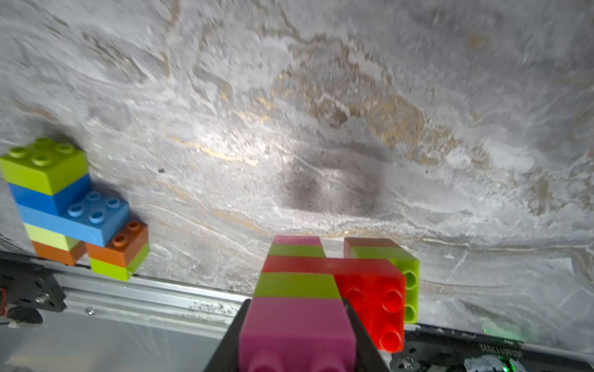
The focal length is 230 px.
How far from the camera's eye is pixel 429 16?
11.7 cm

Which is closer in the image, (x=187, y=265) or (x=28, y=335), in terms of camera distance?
(x=187, y=265)

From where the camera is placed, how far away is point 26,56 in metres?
0.15

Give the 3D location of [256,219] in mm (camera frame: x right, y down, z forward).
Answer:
(-35, 26, 197)

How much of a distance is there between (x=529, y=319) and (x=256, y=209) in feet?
0.92

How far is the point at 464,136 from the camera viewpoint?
14.5 cm

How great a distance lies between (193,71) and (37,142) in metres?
0.13

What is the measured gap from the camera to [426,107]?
13.9 centimetres

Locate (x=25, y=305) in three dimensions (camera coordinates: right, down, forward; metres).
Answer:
(-0.335, 0.138, 0.288)

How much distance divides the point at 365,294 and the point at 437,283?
15.8 centimetres

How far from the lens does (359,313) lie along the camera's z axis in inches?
3.97

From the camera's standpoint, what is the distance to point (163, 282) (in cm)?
25.6

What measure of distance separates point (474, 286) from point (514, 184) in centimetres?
10.2

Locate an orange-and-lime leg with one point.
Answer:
[386, 265]

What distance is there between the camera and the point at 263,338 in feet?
0.21

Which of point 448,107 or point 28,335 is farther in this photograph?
point 28,335

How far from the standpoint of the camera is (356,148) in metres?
0.16
